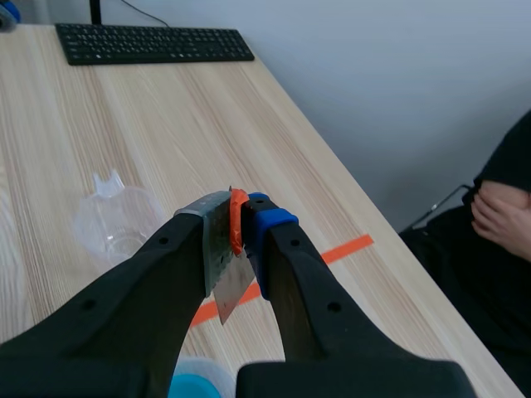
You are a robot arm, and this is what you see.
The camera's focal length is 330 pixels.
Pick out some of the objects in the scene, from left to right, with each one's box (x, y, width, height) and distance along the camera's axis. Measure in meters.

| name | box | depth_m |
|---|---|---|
| black keyboard | [56, 24, 199, 42] | 0.624 |
| clear plastic cup | [74, 170, 91, 95] | 0.426 |
| orange tape strip | [191, 235, 182, 93] | 0.418 |

